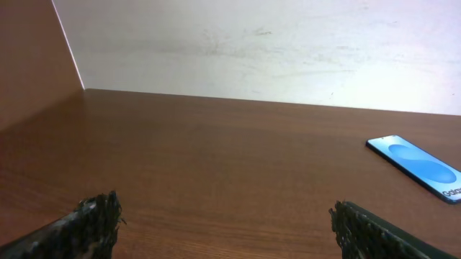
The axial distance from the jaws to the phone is 224 millimeters.
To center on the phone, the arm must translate right.
